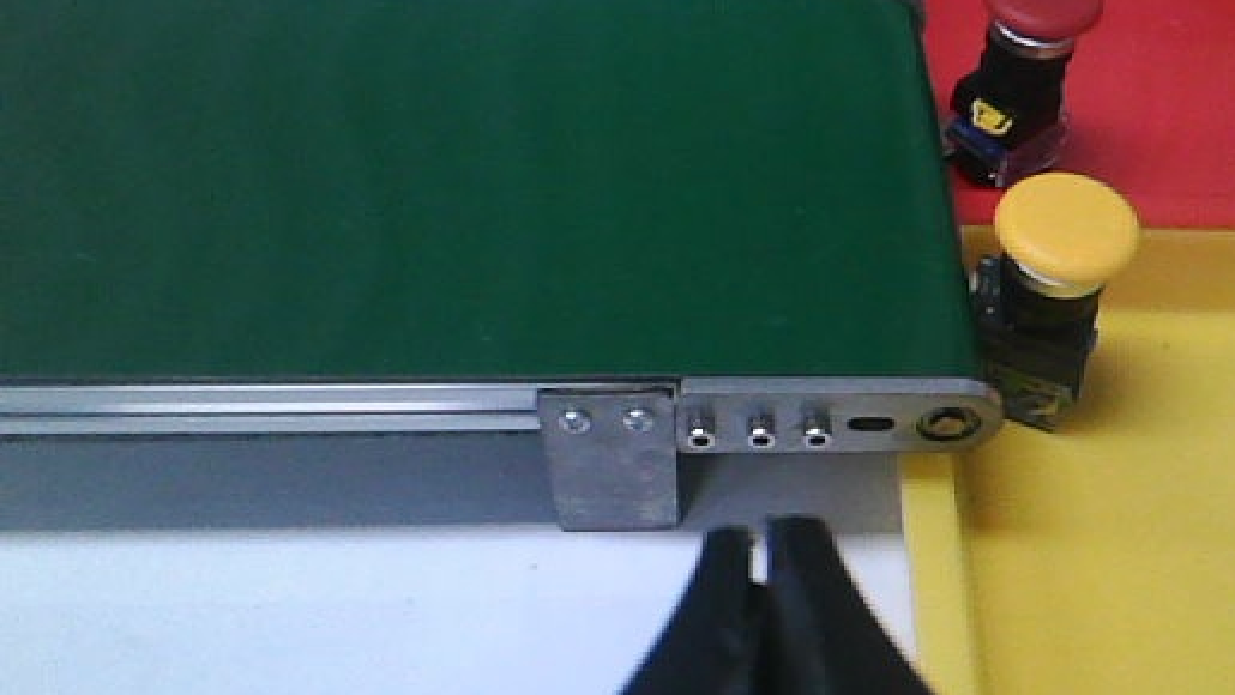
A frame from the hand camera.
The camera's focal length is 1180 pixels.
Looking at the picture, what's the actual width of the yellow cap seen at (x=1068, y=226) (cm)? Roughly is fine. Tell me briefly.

To fit around the yellow cap seen at (x=1068, y=226), the fingers should spread 4 cm.

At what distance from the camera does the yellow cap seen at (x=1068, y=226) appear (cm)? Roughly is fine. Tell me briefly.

The range from the camera to the yellow cap seen at (x=1068, y=226) is 31 cm.

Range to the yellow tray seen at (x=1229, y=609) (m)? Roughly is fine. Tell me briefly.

The yellow tray seen at (x=1229, y=609) has a depth from the camera of 0.33 m.

